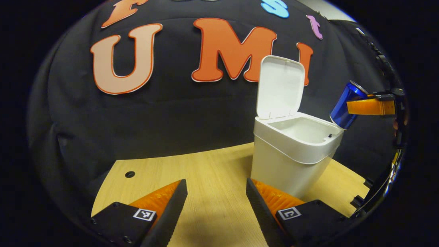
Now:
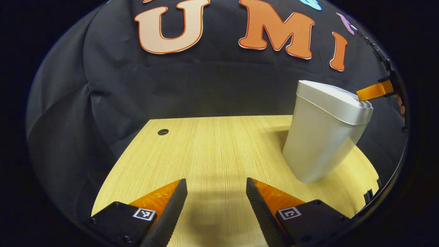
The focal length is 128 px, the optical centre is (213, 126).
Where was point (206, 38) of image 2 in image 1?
[158, 74]
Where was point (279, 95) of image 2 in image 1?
[239, 126]
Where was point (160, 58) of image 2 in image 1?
[115, 99]
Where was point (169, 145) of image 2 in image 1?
[137, 187]
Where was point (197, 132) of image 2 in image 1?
[161, 174]
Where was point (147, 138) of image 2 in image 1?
[116, 181]
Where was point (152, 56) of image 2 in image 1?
[108, 97]
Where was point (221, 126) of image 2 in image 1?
[184, 166]
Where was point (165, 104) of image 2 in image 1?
[127, 145]
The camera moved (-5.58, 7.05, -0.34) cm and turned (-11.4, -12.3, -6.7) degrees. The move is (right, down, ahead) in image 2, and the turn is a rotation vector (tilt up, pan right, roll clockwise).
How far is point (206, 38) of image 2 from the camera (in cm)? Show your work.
Same point in image 1: (158, 74)
Lens distortion: too large to triangulate
Depth by eye ≈ 35.2 cm
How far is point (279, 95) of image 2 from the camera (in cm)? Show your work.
Same point in image 1: (239, 126)
Lens distortion: too large to triangulate
Depth by eye ≈ 53.3 cm
